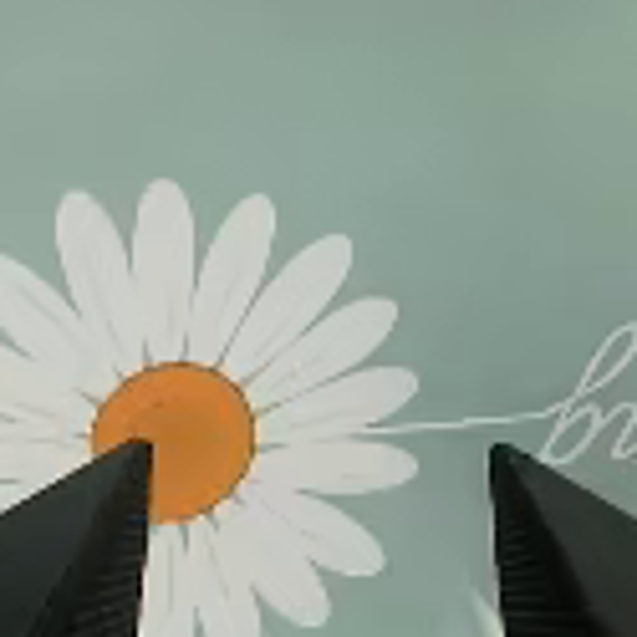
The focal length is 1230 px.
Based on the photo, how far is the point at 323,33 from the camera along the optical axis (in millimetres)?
276

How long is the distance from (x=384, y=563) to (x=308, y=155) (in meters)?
0.103

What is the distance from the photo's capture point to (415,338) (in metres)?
0.297

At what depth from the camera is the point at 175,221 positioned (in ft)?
0.897

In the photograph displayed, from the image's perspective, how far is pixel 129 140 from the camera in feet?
0.876

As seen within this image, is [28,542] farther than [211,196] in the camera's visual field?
No

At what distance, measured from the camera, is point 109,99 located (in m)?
0.264

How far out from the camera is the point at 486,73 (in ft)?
0.953

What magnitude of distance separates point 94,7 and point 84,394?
84 mm

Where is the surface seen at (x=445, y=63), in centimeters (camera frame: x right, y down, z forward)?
(3.0, -6.0, 28.7)

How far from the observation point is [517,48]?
29.2 cm

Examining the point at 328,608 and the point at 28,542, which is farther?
the point at 328,608

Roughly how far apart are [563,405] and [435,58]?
0.094 m

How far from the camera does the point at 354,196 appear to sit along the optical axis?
285 mm

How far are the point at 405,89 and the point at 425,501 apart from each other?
0.334ft

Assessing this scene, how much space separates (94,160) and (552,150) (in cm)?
11.2

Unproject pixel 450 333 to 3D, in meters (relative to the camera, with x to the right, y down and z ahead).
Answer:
(0.032, 0.004, 0.299)

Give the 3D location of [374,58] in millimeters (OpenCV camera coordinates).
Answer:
(13, -60, 281)

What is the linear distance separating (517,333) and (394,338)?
33 millimetres

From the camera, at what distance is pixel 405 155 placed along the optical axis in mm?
288
